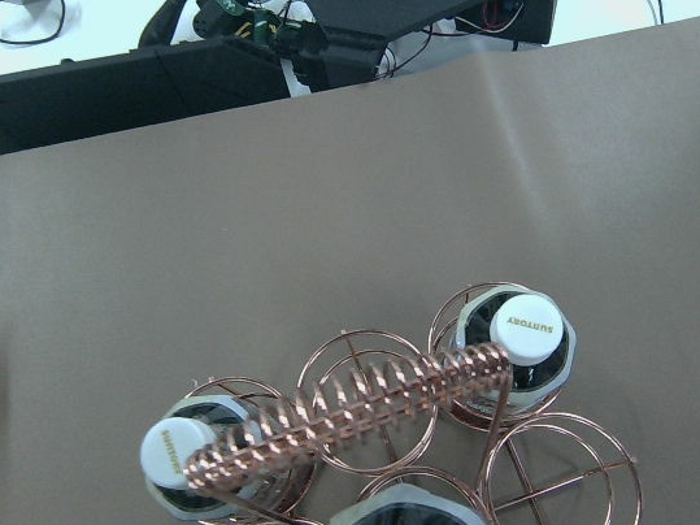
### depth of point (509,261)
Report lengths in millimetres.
512mm

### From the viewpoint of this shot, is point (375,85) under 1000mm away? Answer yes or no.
yes

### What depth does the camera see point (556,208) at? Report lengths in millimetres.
525mm

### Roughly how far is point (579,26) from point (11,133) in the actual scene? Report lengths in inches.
25.8in

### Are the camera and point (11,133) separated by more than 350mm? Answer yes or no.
yes

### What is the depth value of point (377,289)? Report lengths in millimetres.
515mm

